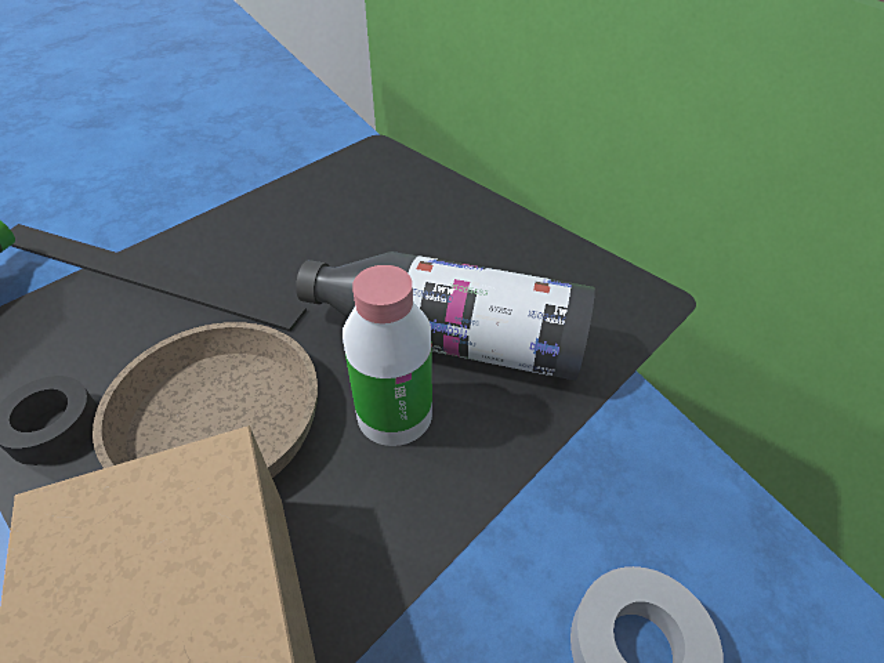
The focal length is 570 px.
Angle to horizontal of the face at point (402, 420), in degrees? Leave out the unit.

90

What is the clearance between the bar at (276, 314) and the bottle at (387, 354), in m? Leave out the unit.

0.084

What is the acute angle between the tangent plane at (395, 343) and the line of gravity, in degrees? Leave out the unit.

27

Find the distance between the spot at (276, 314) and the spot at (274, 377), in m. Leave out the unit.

0.060

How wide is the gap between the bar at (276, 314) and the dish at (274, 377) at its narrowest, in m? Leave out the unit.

0.022

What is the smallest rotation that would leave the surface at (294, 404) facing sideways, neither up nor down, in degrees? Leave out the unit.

90

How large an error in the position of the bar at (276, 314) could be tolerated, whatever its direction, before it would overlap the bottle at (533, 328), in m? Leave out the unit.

0.014

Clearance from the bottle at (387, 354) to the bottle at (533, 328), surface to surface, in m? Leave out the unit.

0.017

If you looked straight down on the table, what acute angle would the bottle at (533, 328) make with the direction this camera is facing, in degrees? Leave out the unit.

75

